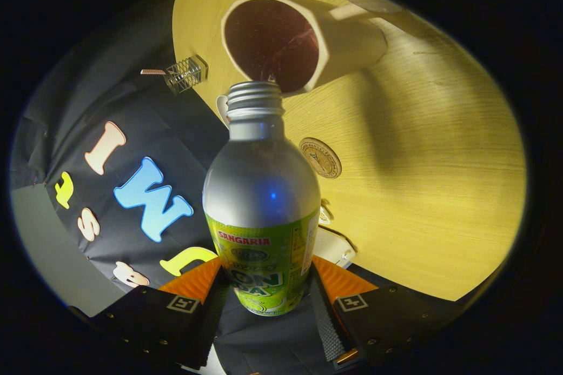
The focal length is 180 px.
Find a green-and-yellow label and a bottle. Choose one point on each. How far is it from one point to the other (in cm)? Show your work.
Green-and-yellow label: pixel (264, 254), depth ≈ 8.4 cm
Bottle: pixel (262, 194), depth ≈ 7.4 cm
Difference in the image plane ≈ 3.5 cm
Depth difference = 8.4 − 7.4 = 1.0 cm
Total distance = √(difference in the image plane² + depth difference²) = √(3.5² + 1.0²) = 3.6 cm
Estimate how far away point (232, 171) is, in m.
0.08
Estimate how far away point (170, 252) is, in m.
0.68
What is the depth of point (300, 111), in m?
0.25
